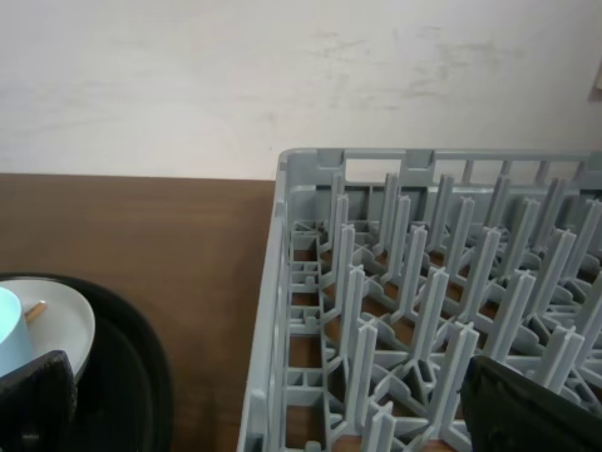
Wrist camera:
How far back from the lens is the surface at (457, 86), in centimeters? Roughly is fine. approx. 55 cm
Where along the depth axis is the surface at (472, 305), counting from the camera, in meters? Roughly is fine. approx. 0.34 m
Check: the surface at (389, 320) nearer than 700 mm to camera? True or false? true
